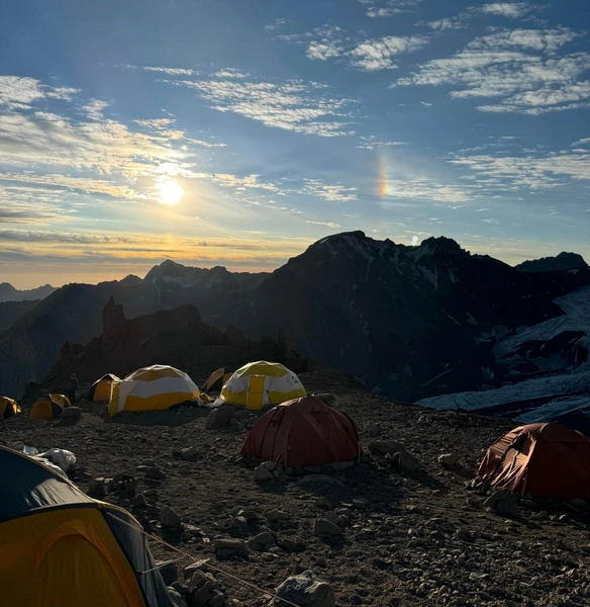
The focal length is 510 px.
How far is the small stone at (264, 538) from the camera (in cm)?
888.3
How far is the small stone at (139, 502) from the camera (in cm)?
1034.4
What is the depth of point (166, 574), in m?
7.250
